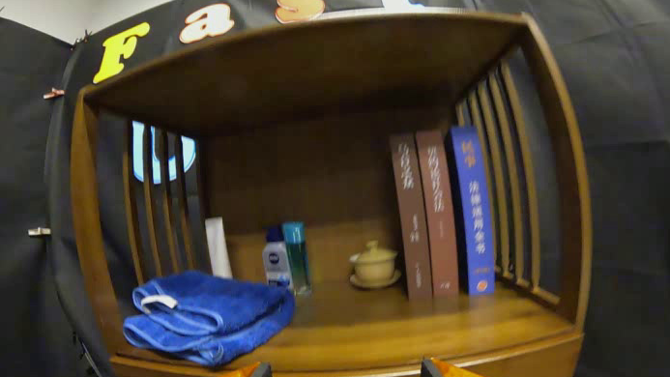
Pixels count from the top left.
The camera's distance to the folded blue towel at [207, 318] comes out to 30 cm.
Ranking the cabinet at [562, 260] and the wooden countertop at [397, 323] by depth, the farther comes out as the wooden countertop.
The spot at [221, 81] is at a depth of 38 cm.
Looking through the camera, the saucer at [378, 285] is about 49 cm away.
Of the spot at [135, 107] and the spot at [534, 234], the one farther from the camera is the spot at [135, 107].
